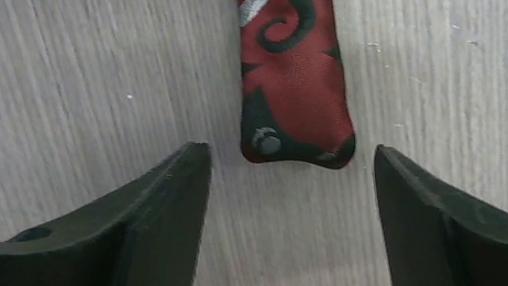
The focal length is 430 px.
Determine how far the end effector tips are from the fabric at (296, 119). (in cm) I'd put it at 2.4cm.
